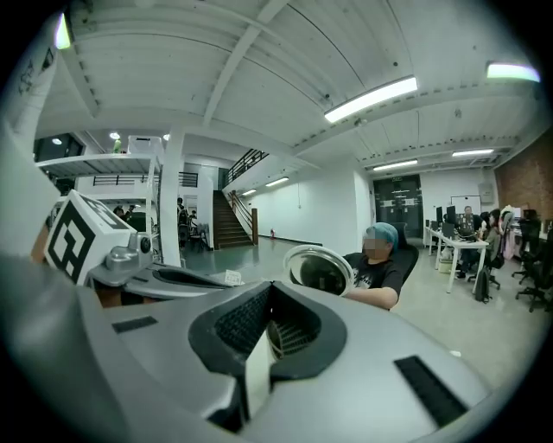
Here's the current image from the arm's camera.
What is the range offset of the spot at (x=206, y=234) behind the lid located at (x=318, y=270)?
3.42 m
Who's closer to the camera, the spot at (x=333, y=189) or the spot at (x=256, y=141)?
the spot at (x=256, y=141)
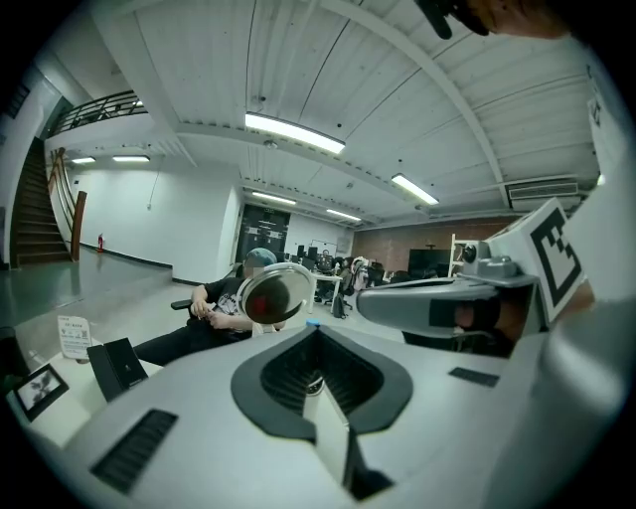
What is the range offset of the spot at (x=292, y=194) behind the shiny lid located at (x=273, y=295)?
3.96 m
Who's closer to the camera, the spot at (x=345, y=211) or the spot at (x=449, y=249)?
the spot at (x=449, y=249)
